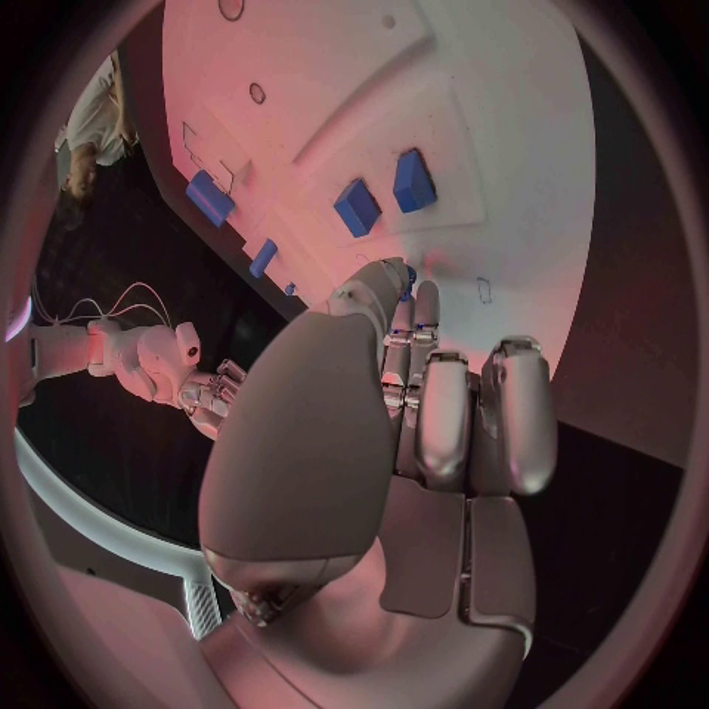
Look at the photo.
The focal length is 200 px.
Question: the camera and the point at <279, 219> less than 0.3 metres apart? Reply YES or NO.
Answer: YES.

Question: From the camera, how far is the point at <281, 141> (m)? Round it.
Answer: 0.09 metres.

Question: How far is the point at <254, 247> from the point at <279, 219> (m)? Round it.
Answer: 0.10 metres.

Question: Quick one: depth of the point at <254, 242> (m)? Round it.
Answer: 0.23 metres.

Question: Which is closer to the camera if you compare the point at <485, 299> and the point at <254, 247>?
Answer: The point at <485, 299>.

